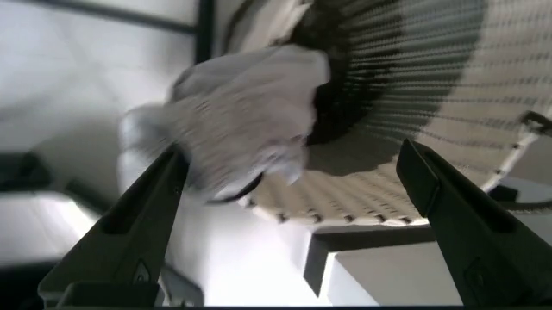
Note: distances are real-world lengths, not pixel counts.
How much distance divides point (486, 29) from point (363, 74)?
23.8 cm

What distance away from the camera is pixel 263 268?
2.607 ft

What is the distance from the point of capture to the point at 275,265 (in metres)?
0.807

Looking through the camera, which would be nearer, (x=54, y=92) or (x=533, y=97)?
(x=533, y=97)

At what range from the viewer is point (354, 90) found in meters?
0.640

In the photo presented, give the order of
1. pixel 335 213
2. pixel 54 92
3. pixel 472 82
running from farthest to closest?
pixel 54 92 → pixel 472 82 → pixel 335 213

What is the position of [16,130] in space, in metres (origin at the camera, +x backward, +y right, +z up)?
(-0.504, -0.476, 0.043)

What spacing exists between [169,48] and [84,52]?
5.96 inches

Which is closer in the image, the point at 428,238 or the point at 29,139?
the point at 29,139

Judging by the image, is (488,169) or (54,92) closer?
(488,169)

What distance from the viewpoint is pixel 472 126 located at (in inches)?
15.01

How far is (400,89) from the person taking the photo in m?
0.546

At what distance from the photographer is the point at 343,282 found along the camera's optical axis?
2.251 ft

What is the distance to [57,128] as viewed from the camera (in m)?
0.526

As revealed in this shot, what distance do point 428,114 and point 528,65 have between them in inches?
5.34

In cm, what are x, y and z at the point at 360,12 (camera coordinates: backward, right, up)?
(-58.2, 18.3, 29.9)

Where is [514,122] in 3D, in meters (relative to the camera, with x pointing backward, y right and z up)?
(-0.337, 0.296, 0.038)

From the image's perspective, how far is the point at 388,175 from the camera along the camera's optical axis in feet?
1.311

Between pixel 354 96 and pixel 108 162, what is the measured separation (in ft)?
1.811

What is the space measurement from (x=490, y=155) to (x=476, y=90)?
13.2 cm

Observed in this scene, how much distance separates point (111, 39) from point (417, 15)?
57.9 cm

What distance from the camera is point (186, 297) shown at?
0.504m

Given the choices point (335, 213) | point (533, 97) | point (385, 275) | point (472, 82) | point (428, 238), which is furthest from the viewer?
point (428, 238)
